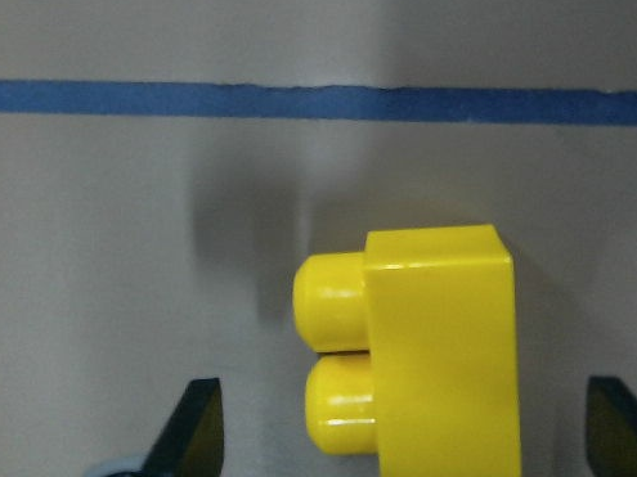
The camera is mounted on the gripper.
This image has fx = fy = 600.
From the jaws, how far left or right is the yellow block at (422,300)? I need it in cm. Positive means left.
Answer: -0.3
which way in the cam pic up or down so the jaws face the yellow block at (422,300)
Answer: up
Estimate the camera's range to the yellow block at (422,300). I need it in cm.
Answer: 15.0
